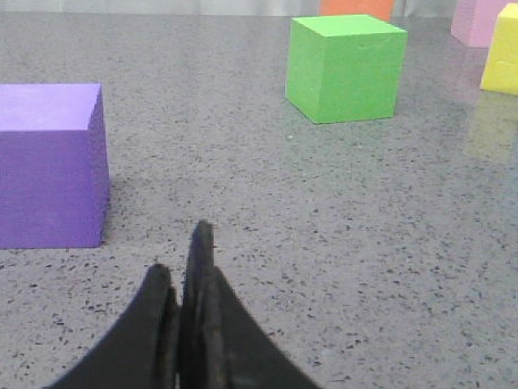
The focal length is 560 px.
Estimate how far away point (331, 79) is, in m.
0.38
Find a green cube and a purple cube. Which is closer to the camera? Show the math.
Green cube: pixel (344, 57), depth ≈ 37.4 cm
Purple cube: pixel (26, 145), depth ≈ 23.4 cm
Comparison: 23.4 < 37.4
Closer to the camera: purple cube
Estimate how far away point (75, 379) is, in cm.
7.3
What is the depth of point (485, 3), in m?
0.56
